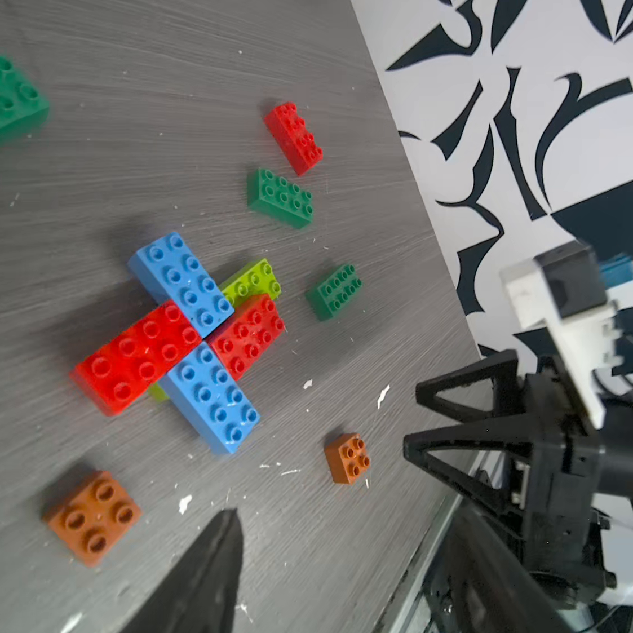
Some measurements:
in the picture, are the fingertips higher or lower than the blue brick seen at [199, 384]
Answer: Lower
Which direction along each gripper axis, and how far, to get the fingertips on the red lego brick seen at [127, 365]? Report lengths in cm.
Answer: 11.8 centimeters left, then 2.9 centimeters down, then 11.4 centimeters forward
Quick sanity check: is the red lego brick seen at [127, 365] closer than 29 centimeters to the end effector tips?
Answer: Yes
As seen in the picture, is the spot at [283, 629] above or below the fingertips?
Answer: Below
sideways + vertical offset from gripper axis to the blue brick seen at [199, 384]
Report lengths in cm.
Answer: 8.8 centimeters left, then 5.4 centimeters down
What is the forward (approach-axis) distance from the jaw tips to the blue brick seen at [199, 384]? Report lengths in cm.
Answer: 13.3 centimeters
